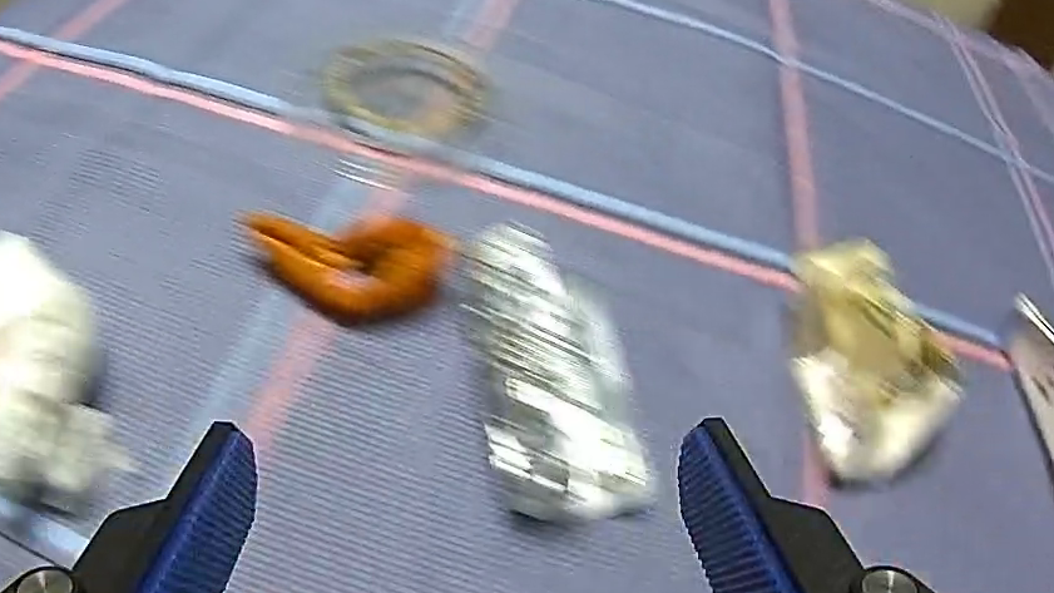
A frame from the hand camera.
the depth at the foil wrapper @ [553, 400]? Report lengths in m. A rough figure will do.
0.18 m.
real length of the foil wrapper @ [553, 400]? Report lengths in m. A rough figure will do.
0.08 m.
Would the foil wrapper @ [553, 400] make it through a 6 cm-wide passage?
Yep.
